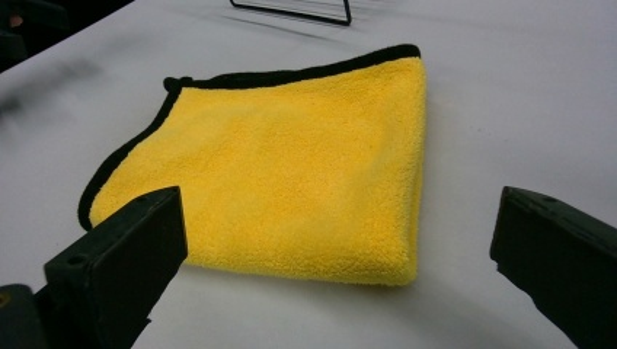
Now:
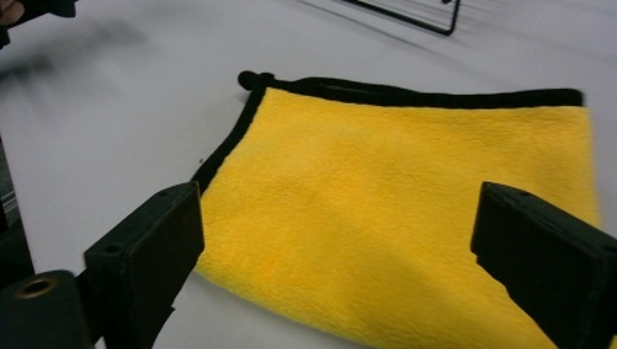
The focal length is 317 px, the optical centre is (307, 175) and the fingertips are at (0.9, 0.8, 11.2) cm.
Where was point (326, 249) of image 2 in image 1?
[210, 202]
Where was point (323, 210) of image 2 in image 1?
[213, 173]
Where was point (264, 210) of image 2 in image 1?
[165, 180]
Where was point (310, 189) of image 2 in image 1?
[204, 159]
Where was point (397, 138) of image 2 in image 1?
[279, 109]
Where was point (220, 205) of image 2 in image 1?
[127, 180]
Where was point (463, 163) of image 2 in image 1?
[329, 119]
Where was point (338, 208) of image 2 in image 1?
[225, 170]
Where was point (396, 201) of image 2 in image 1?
[270, 157]
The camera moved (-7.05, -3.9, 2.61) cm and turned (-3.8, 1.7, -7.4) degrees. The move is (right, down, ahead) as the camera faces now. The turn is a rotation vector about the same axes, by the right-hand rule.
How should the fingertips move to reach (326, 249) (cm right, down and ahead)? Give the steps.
In image 1: (210, 202)
Lens distortion: small
Without the rotation = (210, 202) rotated by (3.8, -1.7, 7.4) degrees = (199, 168)
Parallax in x = 199 − 326 = -127 px
Pixels from centre = 199 − 307 = -108 px
Depth = (focal length × move right − pixels from centre × move ahead) / parallax = (317 × (-7.05) − (-108) × 2.61) / (-127) = (-2234.85 − (-281.88)) / (-127) = -1952.97 / (-127) = 15.4 cm
Right of the camera = (x − centre x) × depth / focal length = (326 − 307) × 15.4 / 317 = 0.9 cm
Down from the camera = (y − centre y) × depth / focal length = (249 − 175) × 15.4 / 317 = 3.6 cm
Offset = (right, down, depth) − fingertips = (0.9, 3.6, 15.4) − (0.9, 0.8, 11.2) = (0.0, 2.8, 4.2) cm
Between the fingers? no
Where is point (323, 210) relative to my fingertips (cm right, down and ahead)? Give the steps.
In image 1: (213, 173)
Lens distortion: small
Without the rotation = (213, 173) rotated by (3.8, -1.7, 7.4) degrees = (205, 139)
Parallax in x = 205 − 323 = -118 px
Pixels from centre = 205 − 307 = -102 px
Depth = (focal length × move right − pixels from centre × move ahead) / parallax = (317 × (-7.05) − (-102) × 2.61) / (-118) = (-2234.85 − (-266.22)) / (-118) = -1968.63 / (-118) = 16.7 cm
Right of the camera = (x − centre x) × depth / focal length = (323 − 307) × 16.7 / 317 = 0.8 cm
Down from the camera = (y − centre y) × depth / focal length = (210 − 175) × 16.7 / 317 = 1.8 cm
Offset = (right, down, depth) − fingertips = (0.8, 1.8, 16.7) − (0.9, 0.8, 11.2) = (-0.1, 1.0, 5.5) cm
Between the fingers? no
